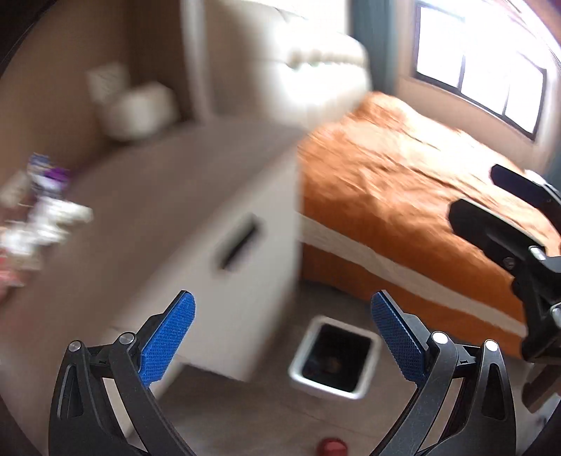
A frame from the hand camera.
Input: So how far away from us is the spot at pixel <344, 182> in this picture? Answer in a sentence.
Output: The estimated depth of the spot at pixel <344, 182> from the camera is 62.6 centimetres.
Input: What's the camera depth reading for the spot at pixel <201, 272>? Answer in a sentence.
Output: Looking through the camera, the spot at pixel <201, 272> is about 20.4 centimetres away.
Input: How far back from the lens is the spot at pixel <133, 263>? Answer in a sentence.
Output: The spot at pixel <133, 263> appears at a camera distance of 12.5 centimetres.
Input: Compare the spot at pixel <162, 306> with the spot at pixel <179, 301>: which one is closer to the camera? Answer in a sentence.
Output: Of the spot at pixel <162, 306> and the spot at pixel <179, 301>, the lower depth value goes to the spot at pixel <179, 301>.
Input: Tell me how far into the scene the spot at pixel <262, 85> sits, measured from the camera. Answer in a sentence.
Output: In camera coordinates, the spot at pixel <262, 85> has a depth of 48.5 centimetres.
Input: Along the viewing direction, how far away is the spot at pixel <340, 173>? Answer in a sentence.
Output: The spot at pixel <340, 173> sits 66.2 centimetres from the camera.
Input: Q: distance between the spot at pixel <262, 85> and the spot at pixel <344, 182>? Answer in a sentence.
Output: The straight-line distance between the spot at pixel <262, 85> and the spot at pixel <344, 182> is 37.6 centimetres.
